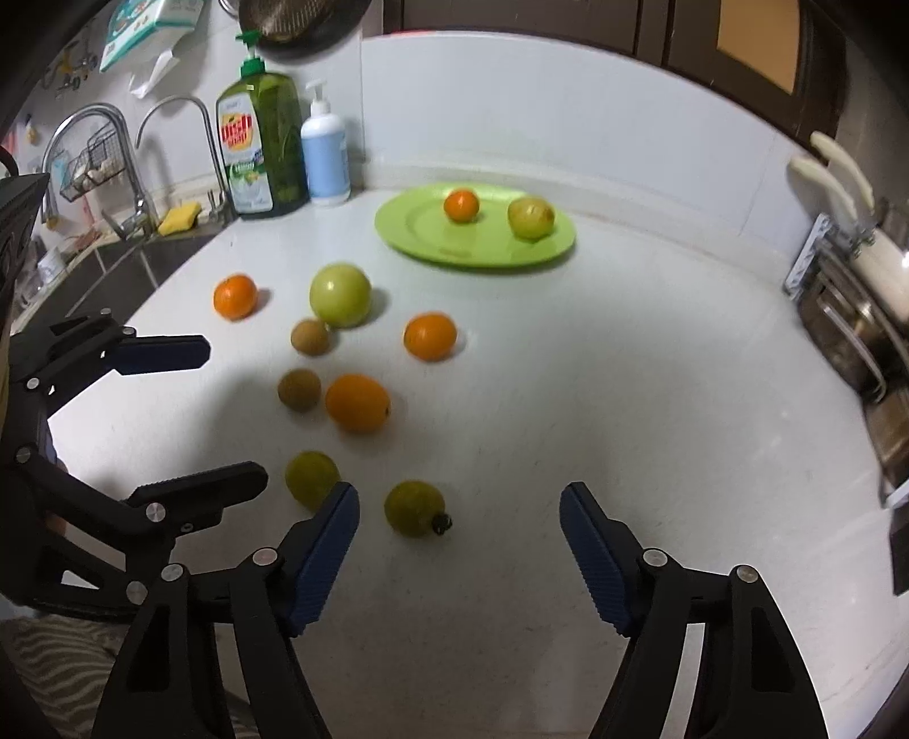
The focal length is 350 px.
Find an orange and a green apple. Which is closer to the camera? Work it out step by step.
Orange: at (358, 403), depth ≈ 18.3 cm
Green apple: at (339, 291), depth ≈ 22.9 cm
Compare the depths: 18.3 < 22.9
Answer: orange
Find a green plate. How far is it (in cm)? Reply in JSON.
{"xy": [412, 221], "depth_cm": 36.0}
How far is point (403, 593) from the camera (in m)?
0.146
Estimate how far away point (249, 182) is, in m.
0.349
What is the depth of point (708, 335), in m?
0.281
